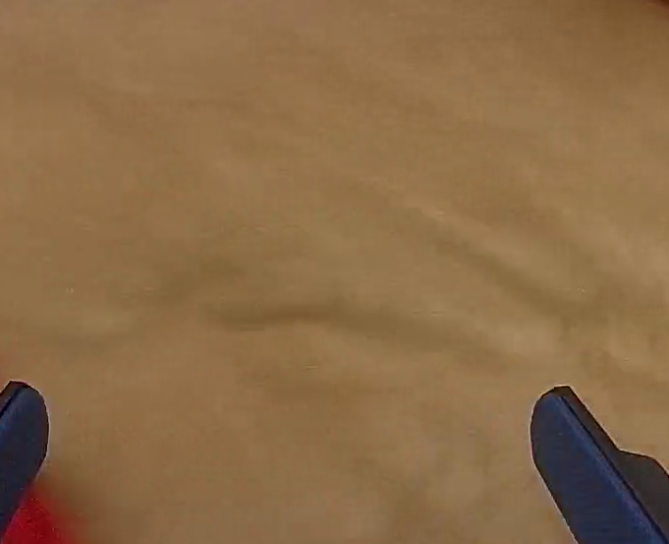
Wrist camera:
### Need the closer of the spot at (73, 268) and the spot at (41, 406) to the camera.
the spot at (41, 406)

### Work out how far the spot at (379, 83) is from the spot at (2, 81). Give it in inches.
4.9 inches

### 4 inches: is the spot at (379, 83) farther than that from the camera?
yes

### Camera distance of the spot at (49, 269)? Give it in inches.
5.1 inches

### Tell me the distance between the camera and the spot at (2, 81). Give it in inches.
6.7 inches

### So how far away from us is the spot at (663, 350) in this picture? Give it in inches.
5.4 inches

